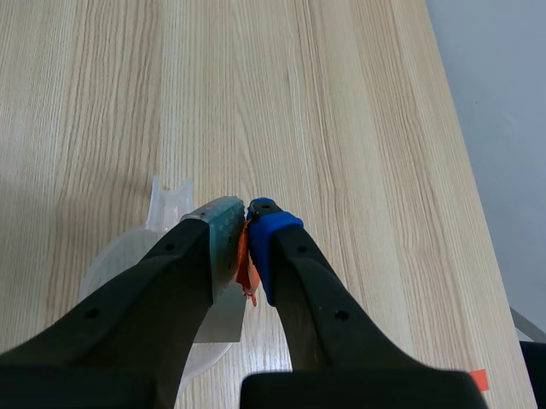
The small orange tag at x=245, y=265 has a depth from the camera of 12.5 centimetres.
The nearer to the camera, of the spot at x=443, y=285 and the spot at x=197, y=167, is the spot at x=197, y=167.
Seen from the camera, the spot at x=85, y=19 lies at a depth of 32.2 centimetres.
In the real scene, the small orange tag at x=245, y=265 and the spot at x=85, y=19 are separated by 33.3 centimetres, point to point.
